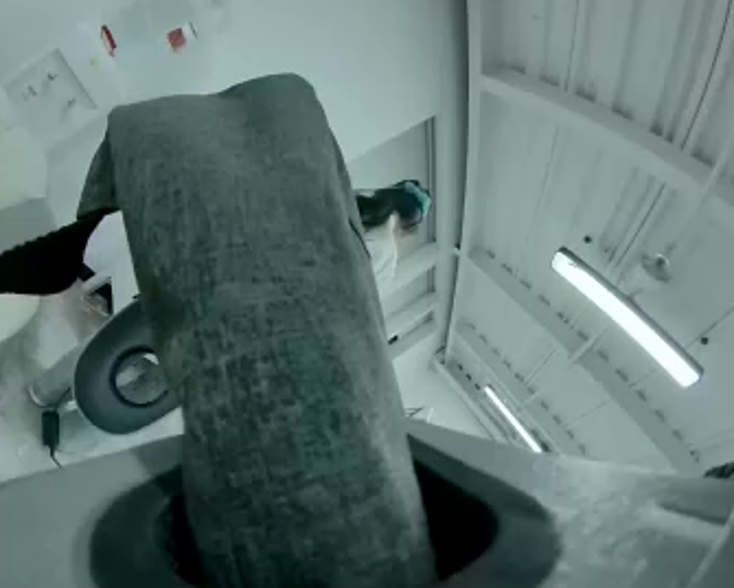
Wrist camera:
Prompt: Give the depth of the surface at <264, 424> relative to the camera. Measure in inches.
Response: 2.7in.

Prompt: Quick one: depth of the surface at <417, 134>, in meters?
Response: 2.043m.

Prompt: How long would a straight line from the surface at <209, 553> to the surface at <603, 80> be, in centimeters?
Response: 193.1cm.

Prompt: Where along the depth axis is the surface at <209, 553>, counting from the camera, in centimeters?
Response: 6.2cm.

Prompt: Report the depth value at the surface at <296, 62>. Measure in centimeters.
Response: 121.4cm.

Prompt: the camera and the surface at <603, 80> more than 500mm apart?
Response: Yes.

